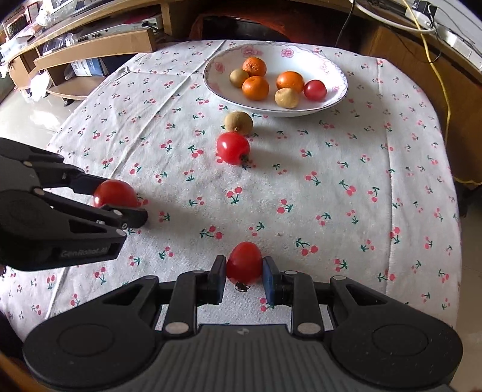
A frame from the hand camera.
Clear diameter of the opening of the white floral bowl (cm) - 17.8 centimetres
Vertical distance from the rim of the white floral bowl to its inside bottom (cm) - 2.7 centimetres
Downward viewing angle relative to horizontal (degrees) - 62 deg
